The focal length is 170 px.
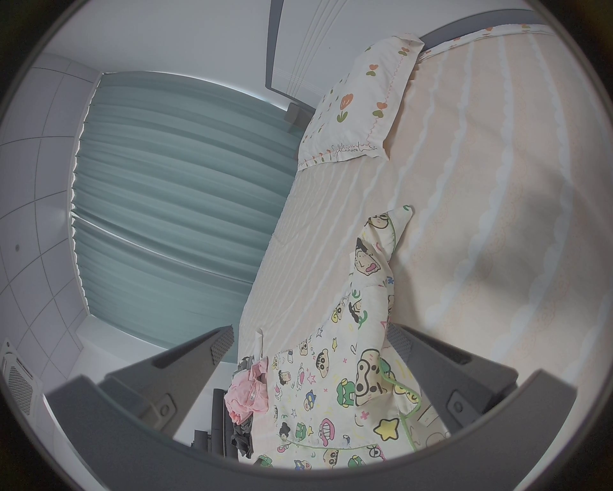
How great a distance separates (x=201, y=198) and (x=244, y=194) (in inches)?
15.19

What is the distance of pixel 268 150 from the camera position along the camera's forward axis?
4.211 ft

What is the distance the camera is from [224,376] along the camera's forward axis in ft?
6.352

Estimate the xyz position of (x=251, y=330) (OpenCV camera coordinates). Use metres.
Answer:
(-0.350, 0.539, 0.951)

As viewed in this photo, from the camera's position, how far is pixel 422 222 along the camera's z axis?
0.189 m

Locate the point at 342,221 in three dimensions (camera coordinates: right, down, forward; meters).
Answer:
(0.085, -0.057, 0.382)

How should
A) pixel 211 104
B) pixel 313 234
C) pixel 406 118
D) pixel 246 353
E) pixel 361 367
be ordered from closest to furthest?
pixel 361 367
pixel 406 118
pixel 313 234
pixel 246 353
pixel 211 104

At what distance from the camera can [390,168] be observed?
27.2 cm

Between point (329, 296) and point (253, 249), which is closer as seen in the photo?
point (329, 296)

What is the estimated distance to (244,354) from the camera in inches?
37.29

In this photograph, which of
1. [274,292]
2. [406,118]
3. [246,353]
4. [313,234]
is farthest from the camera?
[246,353]

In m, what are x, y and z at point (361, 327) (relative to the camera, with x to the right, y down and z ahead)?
(0.055, 0.081, 0.149)

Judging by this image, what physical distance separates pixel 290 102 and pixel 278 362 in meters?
1.475

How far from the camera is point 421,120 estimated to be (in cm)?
21.7

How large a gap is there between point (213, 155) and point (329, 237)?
133.9 centimetres

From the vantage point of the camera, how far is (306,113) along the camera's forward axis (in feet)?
3.243

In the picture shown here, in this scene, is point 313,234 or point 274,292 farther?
point 274,292

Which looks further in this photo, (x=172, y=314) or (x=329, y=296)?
(x=172, y=314)

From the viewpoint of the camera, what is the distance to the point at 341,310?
259mm

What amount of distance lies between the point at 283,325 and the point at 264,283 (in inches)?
19.92

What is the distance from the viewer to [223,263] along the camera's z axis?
152.7 centimetres

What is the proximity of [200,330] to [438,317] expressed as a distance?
241.3cm

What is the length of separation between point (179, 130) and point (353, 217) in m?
1.614
